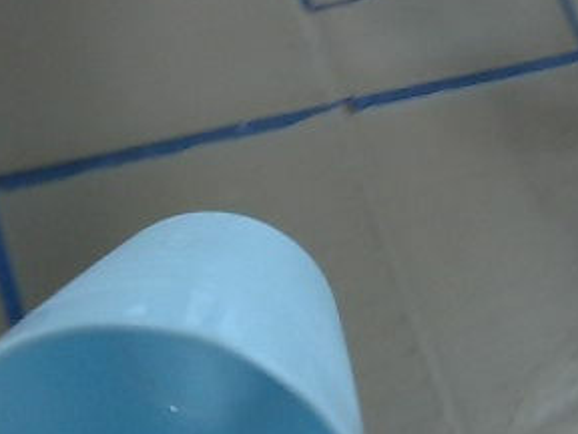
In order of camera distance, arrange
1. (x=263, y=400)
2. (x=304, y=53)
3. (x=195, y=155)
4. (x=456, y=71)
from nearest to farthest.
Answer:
(x=263, y=400) → (x=195, y=155) → (x=304, y=53) → (x=456, y=71)

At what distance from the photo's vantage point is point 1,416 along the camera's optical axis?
6.58 inches

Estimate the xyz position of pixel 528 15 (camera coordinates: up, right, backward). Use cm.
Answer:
(16.2, 19.3, -73.9)

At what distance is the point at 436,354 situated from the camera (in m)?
0.608

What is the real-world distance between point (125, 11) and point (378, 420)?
301 millimetres

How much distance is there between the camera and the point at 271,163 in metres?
0.601

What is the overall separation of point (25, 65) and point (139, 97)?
70 millimetres

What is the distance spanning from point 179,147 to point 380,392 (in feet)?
0.644

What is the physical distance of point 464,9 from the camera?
71.2 centimetres

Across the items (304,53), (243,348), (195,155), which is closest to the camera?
(243,348)

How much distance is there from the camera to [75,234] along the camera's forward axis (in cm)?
53.3

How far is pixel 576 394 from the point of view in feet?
2.114

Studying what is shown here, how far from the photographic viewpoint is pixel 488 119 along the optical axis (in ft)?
2.258

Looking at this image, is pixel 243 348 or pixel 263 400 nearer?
pixel 243 348

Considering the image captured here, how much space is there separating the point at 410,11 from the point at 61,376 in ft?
1.813

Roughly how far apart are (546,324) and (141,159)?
0.304 m

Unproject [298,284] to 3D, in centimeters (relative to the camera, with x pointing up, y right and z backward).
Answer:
(-1.3, 0.2, -18.6)

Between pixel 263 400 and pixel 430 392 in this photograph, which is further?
pixel 430 392

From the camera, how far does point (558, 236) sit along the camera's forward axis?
2.236 feet

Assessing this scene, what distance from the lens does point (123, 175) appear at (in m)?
0.556

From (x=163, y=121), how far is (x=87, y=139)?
0.050 meters

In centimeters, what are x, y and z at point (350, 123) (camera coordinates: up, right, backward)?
(6.4, 4.2, -63.5)

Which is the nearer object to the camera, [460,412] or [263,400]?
[263,400]
